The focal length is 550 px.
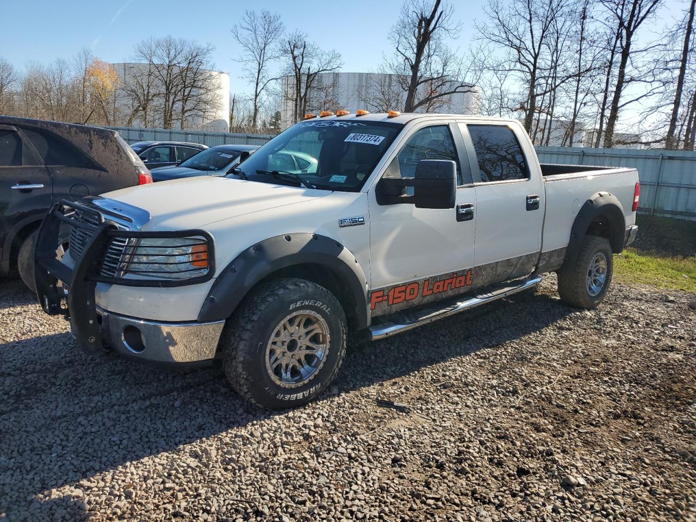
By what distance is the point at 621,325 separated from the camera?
5902 mm

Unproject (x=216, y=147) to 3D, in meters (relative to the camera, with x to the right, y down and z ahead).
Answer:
(-2.71, -2.35, 11.29)

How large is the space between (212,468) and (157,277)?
1125 mm

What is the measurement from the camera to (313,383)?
3699 millimetres

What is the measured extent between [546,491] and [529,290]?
4461 millimetres

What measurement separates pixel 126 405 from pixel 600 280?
531cm

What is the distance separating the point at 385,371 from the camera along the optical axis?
14.5 feet

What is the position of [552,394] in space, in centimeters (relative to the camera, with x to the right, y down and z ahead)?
(154, 101, 412)

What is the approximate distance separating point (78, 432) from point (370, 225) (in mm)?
2276

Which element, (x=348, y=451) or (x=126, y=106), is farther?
(x=126, y=106)

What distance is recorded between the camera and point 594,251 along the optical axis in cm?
606

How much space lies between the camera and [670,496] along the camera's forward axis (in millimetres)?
2947

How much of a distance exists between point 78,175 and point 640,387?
576 cm

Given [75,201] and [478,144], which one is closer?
[75,201]

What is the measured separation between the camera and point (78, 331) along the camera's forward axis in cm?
322

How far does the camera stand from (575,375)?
4.52 m

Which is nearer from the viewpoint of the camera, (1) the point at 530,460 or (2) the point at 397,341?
(1) the point at 530,460

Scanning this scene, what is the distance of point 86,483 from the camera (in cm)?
280

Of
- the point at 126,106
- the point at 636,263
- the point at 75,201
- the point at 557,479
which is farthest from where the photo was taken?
the point at 126,106

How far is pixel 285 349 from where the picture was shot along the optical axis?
11.6 ft

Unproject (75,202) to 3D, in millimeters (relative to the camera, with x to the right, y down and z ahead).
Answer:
(-1988, -426, 3986)

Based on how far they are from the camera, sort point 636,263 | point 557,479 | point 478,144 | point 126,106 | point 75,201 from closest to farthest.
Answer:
point 557,479 → point 75,201 → point 478,144 → point 636,263 → point 126,106

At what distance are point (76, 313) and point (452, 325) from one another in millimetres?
3558
